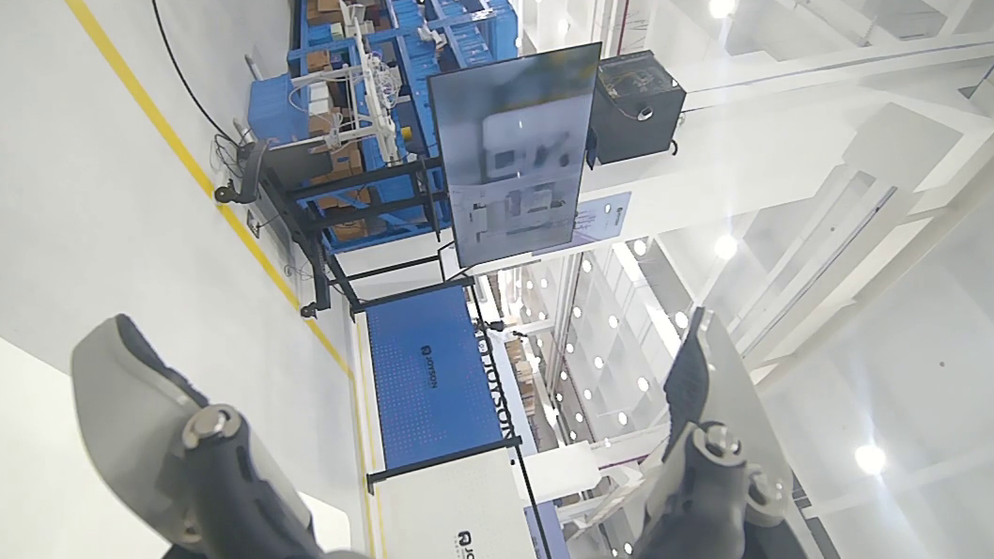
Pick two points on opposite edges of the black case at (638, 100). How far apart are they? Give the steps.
Real size ≈ 84.4 cm
Opposite edges: (629, 159), (646, 50)
Apparent size = √((646 - 629)² + (159 - 50)²) = 110 px
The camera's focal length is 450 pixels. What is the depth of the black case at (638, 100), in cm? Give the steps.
Distance = focal length · real size / apparent size = 450 · 84.4 / 110 = 345.3 cm
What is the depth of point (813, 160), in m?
3.863
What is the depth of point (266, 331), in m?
2.208
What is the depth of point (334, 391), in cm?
310.6
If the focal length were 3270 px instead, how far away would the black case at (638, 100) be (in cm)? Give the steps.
Distance = focal length · real size / apparent size = 3270 · 84.4 / 110 = 2509.0 cm
